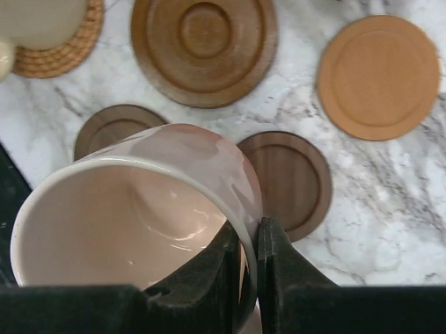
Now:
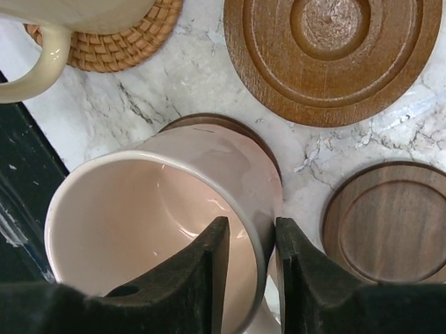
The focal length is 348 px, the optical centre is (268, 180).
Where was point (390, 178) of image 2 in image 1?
[262, 144]
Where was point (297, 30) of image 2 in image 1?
[183, 41]
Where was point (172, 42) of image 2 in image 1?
[95, 54]
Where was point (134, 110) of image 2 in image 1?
[67, 107]
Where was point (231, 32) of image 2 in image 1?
[138, 45]
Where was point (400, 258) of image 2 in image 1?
[280, 209]
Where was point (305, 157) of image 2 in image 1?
hidden
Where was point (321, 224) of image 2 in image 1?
hidden
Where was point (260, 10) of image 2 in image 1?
[155, 27]
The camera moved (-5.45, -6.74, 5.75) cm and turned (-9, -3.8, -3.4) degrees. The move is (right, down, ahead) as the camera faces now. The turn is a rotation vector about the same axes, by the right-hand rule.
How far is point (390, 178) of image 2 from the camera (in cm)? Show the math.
Match in image 1: (262, 144)
Lens distortion: small
Without the rotation = (262, 144) rotated by (9, 3.8, 3.4) degrees = (289, 88)
Parallax in x = 289 - 390 = -101 px
Pixels from centre = 289 - 268 = 21 px
Depth = (focal length * move right - pixels from centre * move ahead) / parallax = (348 * (-5.45) - 21 * 5.75) / (-101) = (-1896.6 - 120.75) / (-101) = -2017.35 / (-101) = 20.0 cm
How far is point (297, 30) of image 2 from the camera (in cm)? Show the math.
Match in image 1: (183, 41)
Lens distortion: small
Without the rotation = (183, 41) rotated by (9, 3.8, 3.4) degrees = (212, -29)
Parallax in x = 212 - 297 = -85 px
Pixels from centre = 212 - 268 = -56 px
Depth = (focal length * move right - pixels from centre * move ahead) / parallax = (348 * (-5.45) - (-56) * 5.75) / (-85) = (-1896.6 - (-322)) / (-85) = -1574.6 / (-85) = 18.5 cm
